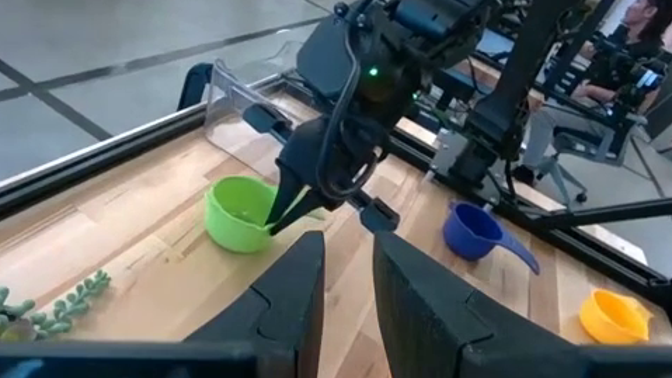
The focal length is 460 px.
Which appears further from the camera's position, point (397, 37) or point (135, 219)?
point (135, 219)

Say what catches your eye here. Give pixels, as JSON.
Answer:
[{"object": "clear basket", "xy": [234, 94]}]

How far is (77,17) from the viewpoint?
104.03 inches

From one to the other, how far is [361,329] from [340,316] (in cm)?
2.4

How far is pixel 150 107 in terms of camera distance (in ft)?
7.231

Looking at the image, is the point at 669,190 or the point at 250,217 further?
the point at 669,190

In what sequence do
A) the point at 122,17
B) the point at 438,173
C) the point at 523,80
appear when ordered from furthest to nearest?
the point at 122,17
the point at 438,173
the point at 523,80

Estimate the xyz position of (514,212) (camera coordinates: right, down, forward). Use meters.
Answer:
(0.294, 0.039, 0.771)

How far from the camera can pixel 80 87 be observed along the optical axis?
6.896 ft

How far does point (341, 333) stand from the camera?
446mm

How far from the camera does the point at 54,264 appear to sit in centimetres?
37.6

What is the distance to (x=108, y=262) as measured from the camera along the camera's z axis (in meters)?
0.401

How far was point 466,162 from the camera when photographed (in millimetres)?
769

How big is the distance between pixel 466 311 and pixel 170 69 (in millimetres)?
2813

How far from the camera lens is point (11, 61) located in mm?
2033

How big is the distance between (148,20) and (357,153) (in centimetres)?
312.5

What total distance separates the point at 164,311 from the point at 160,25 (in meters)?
3.089

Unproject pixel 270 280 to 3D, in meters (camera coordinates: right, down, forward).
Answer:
(-0.011, 0.015, 0.077)
